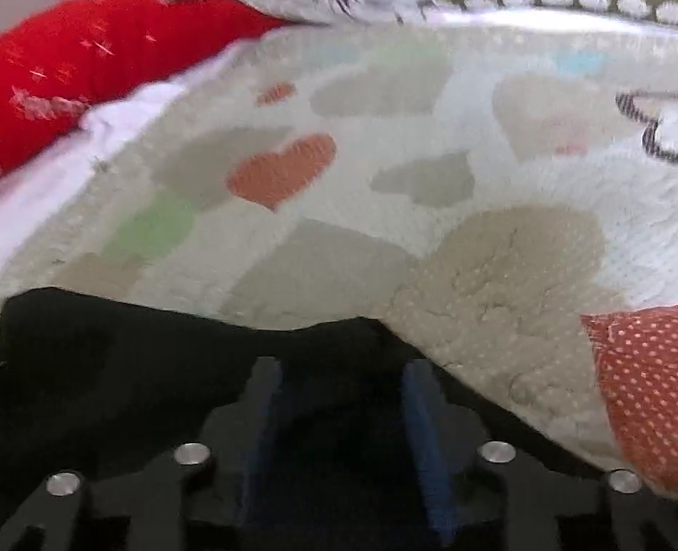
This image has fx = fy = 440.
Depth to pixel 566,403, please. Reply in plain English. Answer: From the viewpoint of this photo, pixel 566,403 is 155 millimeters away.
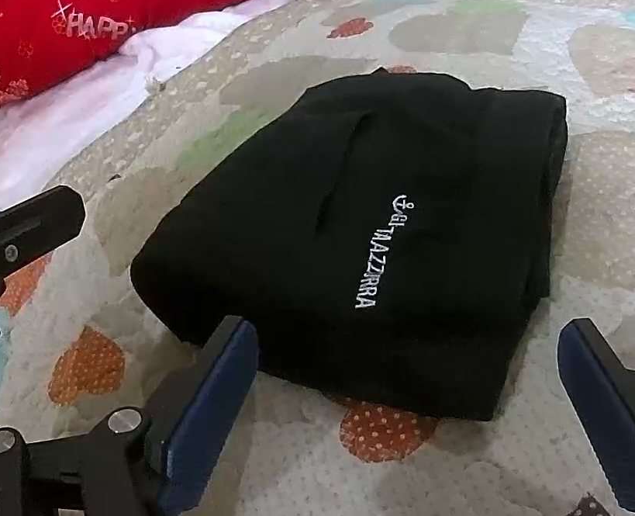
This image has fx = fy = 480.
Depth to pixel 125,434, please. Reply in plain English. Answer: From the viewpoint of this photo, pixel 125,434 is 79 millimeters away.
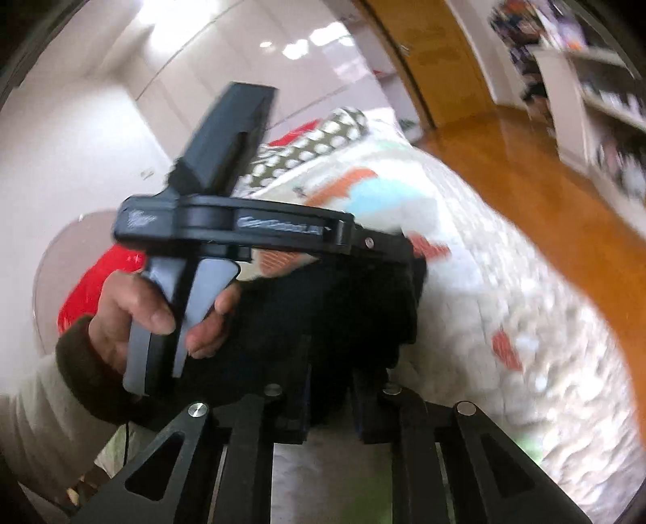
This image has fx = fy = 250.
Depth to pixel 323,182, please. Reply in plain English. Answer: From the viewpoint of this photo, pixel 323,182 is 414 millimeters away.
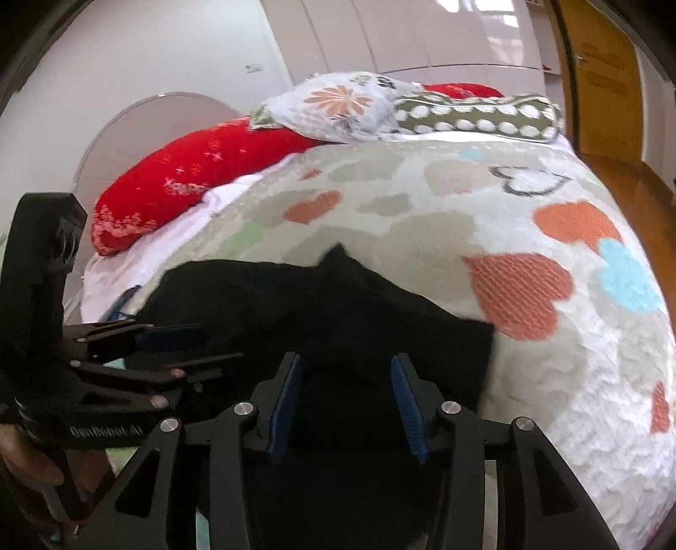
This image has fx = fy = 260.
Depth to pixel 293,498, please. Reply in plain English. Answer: From the viewpoint of this photo, pixel 293,498 is 99 millimeters away.
